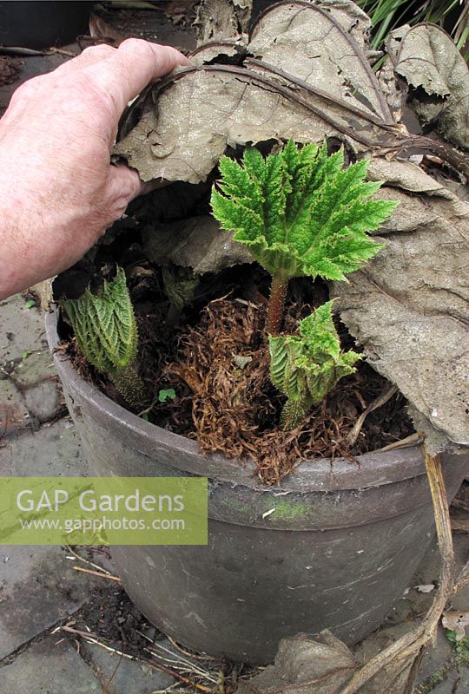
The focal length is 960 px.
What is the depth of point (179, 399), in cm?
90.1
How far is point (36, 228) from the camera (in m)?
0.730
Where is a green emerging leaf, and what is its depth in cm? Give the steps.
Location: (300, 210)
Edges: (213, 189), (381, 246)
Size in pixels = sqrt((381 - 213)^2 + (246 - 189)^2) = 177 px
Actual size ≈ 13.9 cm
Distance from the camera = focal length * actual size / size in pixels = 960 * 13.9 / 177 = 75.4 cm
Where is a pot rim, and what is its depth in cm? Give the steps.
Location: (235, 469)
Edges: (61, 378), (420, 474)
Size in pixels = sqrt((420 - 61)^2 + (474 - 378)^2) = 372 px
Actual size ≈ 31.0 cm
Distance from the camera = focal length * actual size / size in pixels = 960 * 31.0 / 372 = 80.0 cm
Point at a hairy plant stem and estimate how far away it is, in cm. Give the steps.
Location: (276, 304)
Edges: (272, 334), (280, 278)
Size in pixels = sqrt((280 - 272)^2 + (334 - 278)^2) = 57 px
Actual size ≈ 4.9 cm
Distance from the camera = focal length * actual size / size in pixels = 960 * 4.9 / 57 = 82.5 cm
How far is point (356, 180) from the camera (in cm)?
73.7
